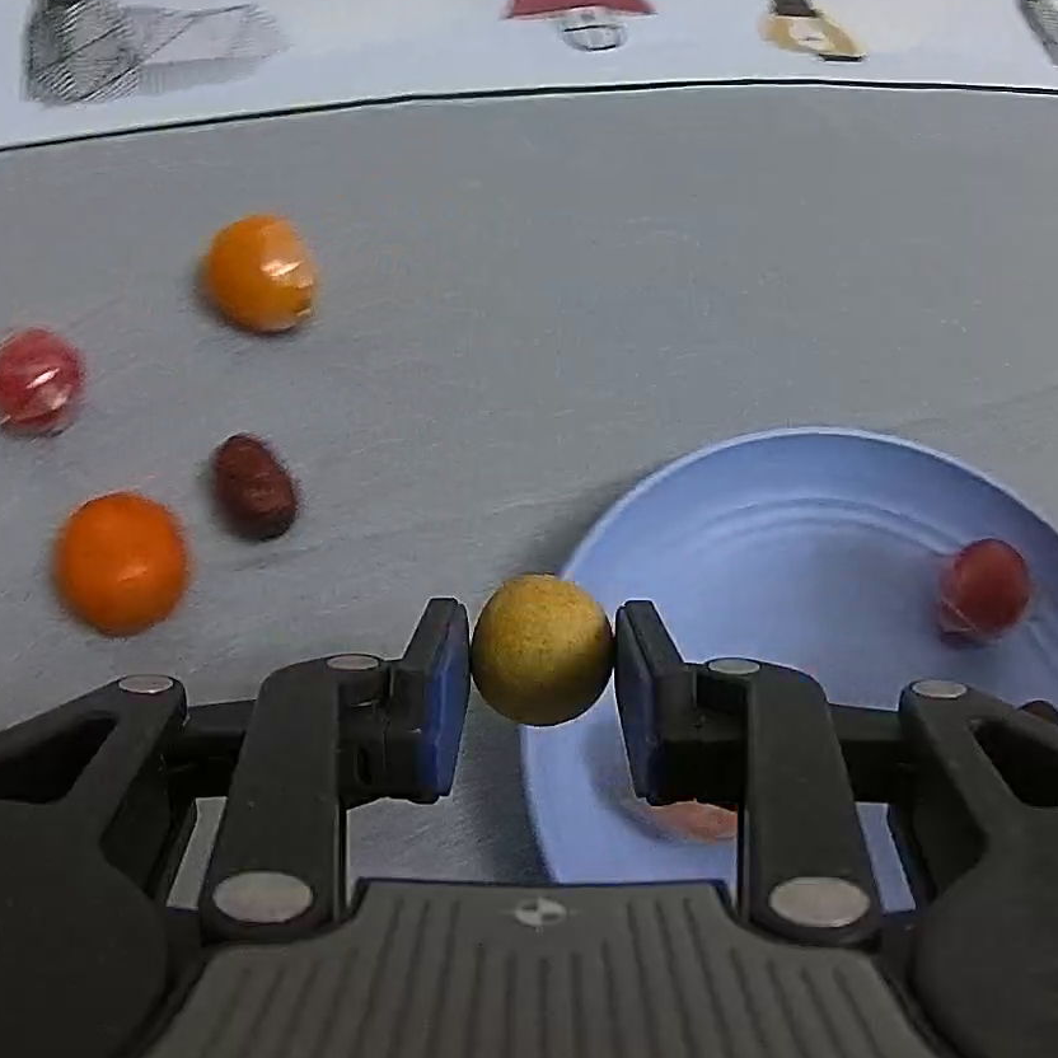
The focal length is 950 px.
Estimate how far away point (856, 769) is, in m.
0.092
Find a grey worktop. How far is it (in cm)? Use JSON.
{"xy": [702, 254], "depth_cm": 36.6}
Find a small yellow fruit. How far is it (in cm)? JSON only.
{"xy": [543, 650], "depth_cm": 13.4}
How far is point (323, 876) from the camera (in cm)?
6.4
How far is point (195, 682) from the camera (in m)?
0.227
